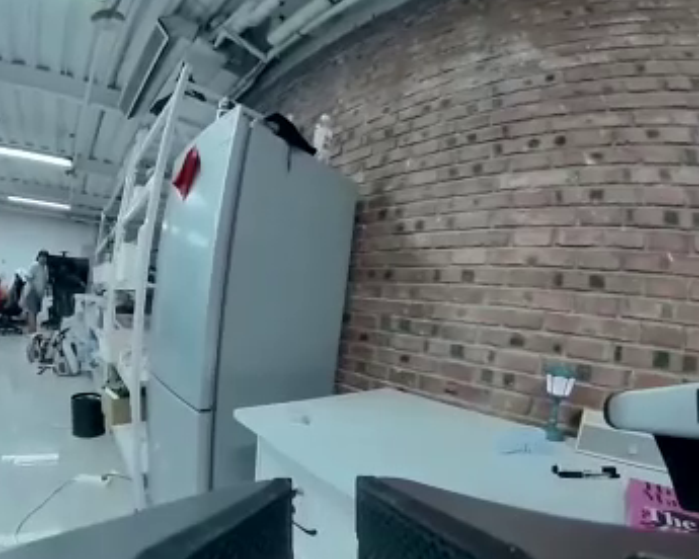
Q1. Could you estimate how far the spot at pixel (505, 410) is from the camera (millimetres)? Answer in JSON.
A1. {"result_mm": 776}

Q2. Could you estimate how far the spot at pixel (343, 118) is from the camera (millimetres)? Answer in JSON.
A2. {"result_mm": 1429}

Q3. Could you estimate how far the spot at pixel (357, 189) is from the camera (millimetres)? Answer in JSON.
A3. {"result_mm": 1196}

